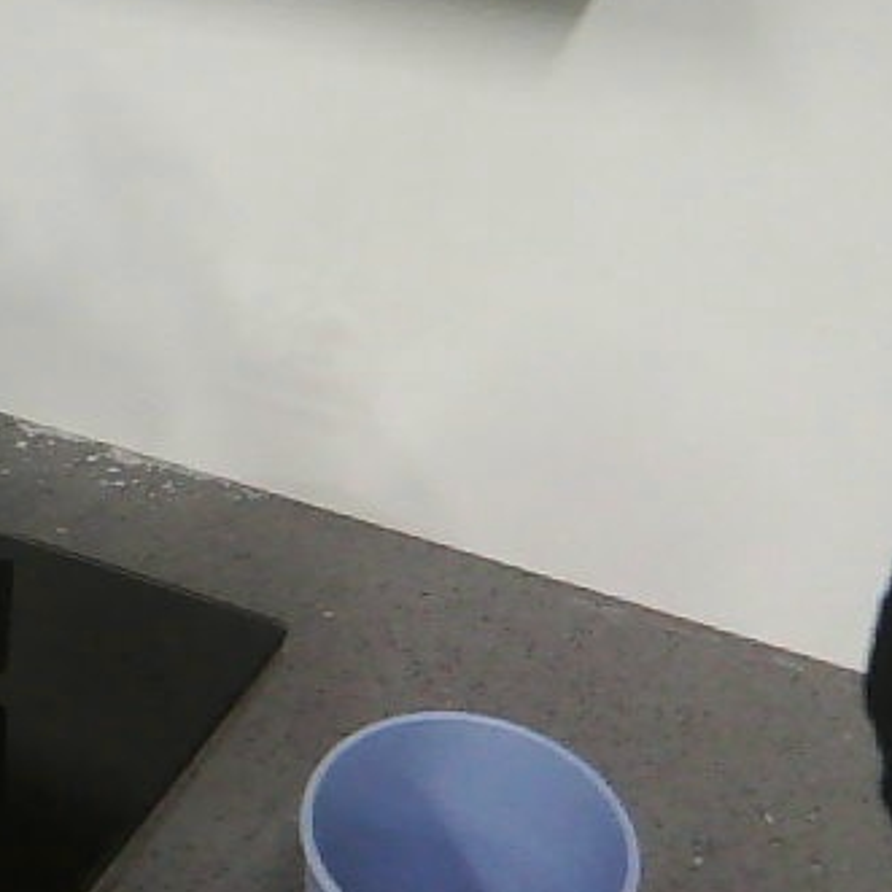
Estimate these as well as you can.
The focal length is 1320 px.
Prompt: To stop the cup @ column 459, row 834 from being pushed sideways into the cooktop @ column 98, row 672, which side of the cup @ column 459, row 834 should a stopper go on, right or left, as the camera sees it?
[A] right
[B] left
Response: B

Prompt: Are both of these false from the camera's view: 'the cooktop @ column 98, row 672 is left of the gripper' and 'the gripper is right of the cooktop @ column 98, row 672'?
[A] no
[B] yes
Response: A

